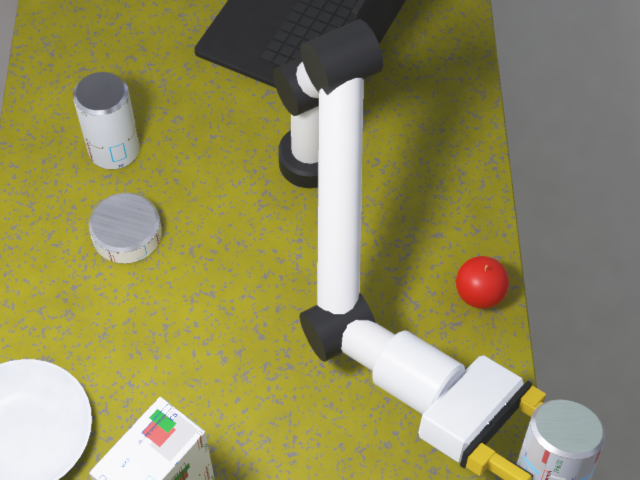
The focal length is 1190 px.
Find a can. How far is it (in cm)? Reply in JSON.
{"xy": [125, 228], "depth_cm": 142.2}
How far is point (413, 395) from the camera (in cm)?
123.7
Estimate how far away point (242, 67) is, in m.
1.579
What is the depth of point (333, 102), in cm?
123.3
